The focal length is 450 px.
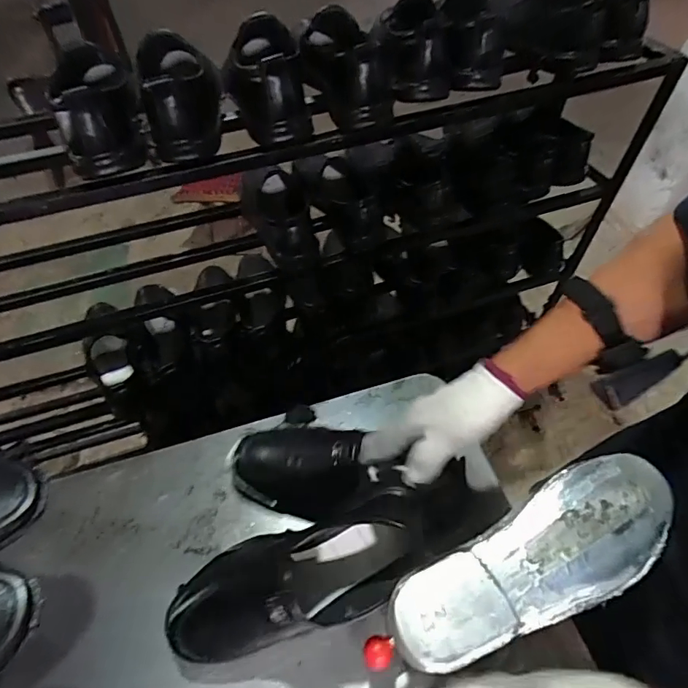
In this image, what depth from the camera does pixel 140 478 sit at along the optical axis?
598 mm

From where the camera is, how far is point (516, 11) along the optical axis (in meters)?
0.626

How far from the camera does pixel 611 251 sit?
1.757 m

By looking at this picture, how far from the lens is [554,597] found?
36.7 cm

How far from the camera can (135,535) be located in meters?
0.562

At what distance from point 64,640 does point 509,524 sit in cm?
48.2

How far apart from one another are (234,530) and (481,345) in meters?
0.757

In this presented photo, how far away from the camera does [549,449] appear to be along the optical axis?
1360mm

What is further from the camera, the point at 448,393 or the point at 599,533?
the point at 448,393

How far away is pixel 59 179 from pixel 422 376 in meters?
0.565

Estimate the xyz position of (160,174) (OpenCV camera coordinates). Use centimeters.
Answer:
(-22.2, -20.7, 52.7)

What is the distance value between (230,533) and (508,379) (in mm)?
379

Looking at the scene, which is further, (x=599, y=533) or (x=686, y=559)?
(x=686, y=559)

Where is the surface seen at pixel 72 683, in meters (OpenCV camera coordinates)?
(-0.280, 0.348, 0.484)

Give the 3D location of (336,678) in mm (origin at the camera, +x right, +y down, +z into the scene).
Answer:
(-8, 336, 482)

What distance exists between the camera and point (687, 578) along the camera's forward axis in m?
0.434

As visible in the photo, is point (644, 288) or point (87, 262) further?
point (87, 262)

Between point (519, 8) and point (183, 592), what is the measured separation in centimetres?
86.7

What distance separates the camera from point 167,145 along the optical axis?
502mm

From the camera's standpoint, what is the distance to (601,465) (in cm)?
42.5

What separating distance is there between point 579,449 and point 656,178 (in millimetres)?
973

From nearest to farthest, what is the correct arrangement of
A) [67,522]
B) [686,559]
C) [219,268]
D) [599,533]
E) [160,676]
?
[599,533], [686,559], [160,676], [67,522], [219,268]

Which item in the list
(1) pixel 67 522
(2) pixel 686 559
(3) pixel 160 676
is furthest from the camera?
(1) pixel 67 522
